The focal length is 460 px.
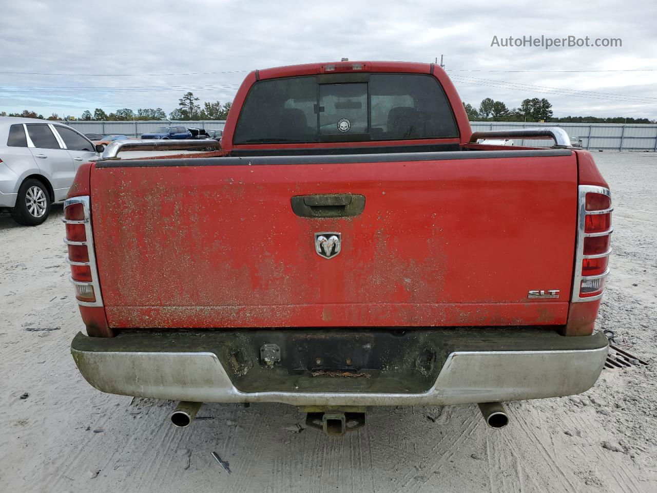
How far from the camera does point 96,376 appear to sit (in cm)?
214

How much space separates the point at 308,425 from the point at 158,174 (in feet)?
4.63

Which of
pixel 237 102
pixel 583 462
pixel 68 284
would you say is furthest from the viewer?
pixel 68 284

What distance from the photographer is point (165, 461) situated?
2.61 m

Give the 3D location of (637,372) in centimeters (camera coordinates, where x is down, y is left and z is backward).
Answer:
(95, -232, -344)

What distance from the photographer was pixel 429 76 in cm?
387

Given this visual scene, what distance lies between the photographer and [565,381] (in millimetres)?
2006

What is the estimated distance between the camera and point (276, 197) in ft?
6.62

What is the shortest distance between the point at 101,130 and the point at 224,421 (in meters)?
45.1

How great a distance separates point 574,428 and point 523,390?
117cm

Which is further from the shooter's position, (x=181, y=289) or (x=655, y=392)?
(x=655, y=392)

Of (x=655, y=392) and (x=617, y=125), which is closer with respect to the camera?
(x=655, y=392)

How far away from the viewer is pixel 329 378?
2158 mm

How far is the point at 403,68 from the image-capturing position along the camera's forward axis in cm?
379

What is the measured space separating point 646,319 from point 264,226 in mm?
4115

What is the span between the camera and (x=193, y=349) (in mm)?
2049

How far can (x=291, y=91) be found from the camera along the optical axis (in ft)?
12.7

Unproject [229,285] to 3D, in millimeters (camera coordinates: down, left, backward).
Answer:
(179, 458, -2111)

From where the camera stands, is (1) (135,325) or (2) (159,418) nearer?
(1) (135,325)

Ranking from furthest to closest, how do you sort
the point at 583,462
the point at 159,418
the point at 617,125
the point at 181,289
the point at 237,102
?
the point at 617,125, the point at 237,102, the point at 159,418, the point at 583,462, the point at 181,289

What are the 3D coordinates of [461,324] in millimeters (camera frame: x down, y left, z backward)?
(363, -617, -2119)

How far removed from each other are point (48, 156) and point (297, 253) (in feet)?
28.4

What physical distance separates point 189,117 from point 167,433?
61.8 meters
